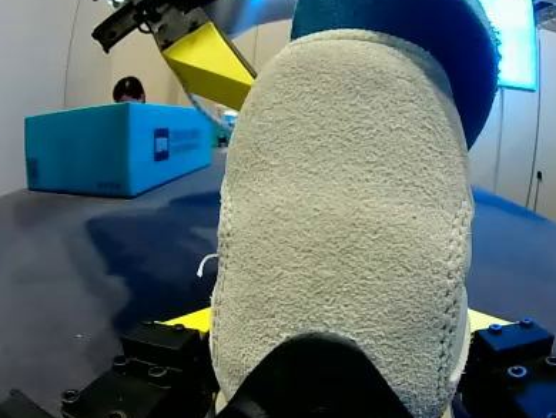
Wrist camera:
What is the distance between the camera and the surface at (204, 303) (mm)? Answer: In camera coordinates, the surface at (204, 303) has a depth of 185 mm.
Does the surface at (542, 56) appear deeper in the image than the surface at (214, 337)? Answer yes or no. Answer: yes
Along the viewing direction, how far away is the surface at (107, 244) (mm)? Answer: The camera sees the surface at (107, 244) at a depth of 261 mm.
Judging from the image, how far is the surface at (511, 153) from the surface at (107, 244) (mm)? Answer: The distance of the surface at (511, 153) from the surface at (107, 244) is about 2482 mm.
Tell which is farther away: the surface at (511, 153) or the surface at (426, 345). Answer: Of the two, the surface at (511, 153) and the surface at (426, 345), the farther is the surface at (511, 153).
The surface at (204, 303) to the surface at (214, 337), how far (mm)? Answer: From the surface at (204, 303) to the surface at (214, 337) it is 117 mm.
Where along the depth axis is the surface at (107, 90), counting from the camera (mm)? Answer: The picture puts the surface at (107, 90) at a depth of 2016 mm.
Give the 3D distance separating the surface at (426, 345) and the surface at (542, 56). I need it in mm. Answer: In the real scene, the surface at (426, 345) and the surface at (542, 56) are separated by 2740 mm, point to point.
